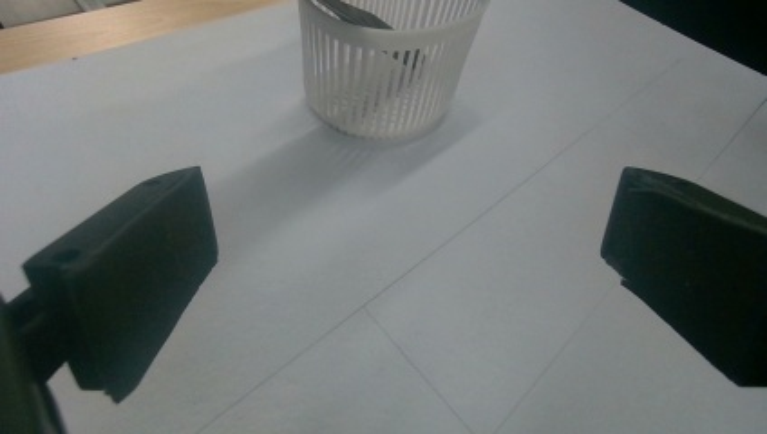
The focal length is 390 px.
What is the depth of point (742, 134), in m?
0.38
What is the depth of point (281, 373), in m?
0.20
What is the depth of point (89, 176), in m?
0.25
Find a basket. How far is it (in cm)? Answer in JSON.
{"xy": [393, 76], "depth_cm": 24.9}
